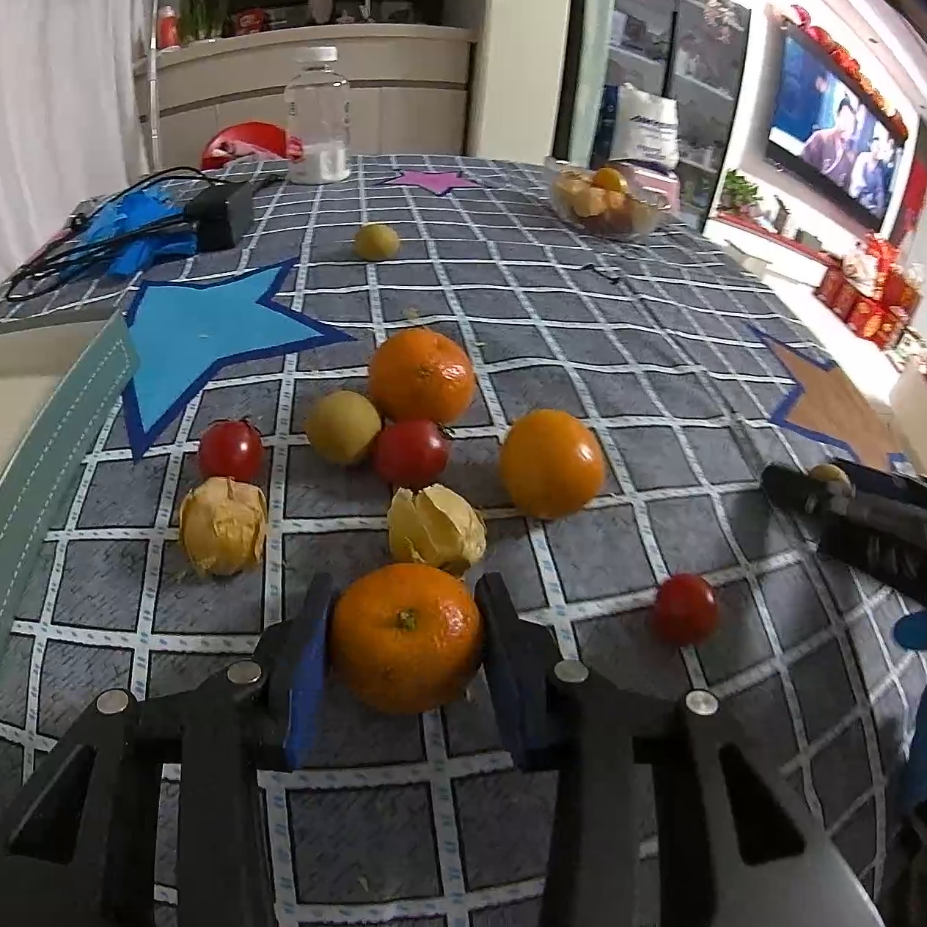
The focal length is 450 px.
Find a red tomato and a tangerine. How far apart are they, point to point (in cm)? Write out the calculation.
Red tomato: pixel (410, 455), depth ≈ 14.4 cm
Tangerine: pixel (406, 627), depth ≈ 9.4 cm
Difference across the image ≈ 3.9 cm
Depth difference = 14.4 - 9.4 = 5.0 cm
Straight-line distance = √(difference across the image² + depth difference²) = √(3.9² + 5.0²) = 6.3 cm
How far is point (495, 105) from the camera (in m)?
1.051
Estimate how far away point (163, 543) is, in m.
0.135
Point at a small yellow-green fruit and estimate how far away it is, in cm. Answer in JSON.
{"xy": [378, 243], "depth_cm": 25.4}
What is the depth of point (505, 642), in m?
0.088
